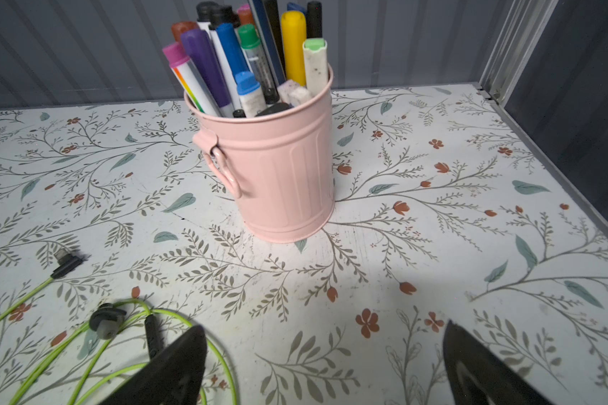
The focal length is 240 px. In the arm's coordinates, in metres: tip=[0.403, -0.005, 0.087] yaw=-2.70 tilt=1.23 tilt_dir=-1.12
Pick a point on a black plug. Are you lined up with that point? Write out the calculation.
Black plug: at (68, 261)
Going straight down, the gripper lands at: (332, 379)
Offset right in the image ≈ -0.219 m
Offset up in the image ≈ 0.073 m
Image right, in the arm's axes = (cos(yaw), sin(yaw)) = (cos(-2.70), sin(-2.70)) = (-0.904, -0.427)
Image up, in the arm's axes = (-sin(yaw), cos(yaw)) = (0.427, -0.904)
Move = offset right × image right + offset up × image up = -0.219 × (-0.904, -0.427) + 0.073 × (0.427, -0.904) = (0.229, 0.028) m
New position = tip + move = (0.403, -0.005) + (0.229, 0.028) = (0.632, 0.023) m
Length of the move = √(0.229² + 0.028²) = 0.231 m
Lined up (within 0.02 m)? 0.231 ≥ 0.02, so no
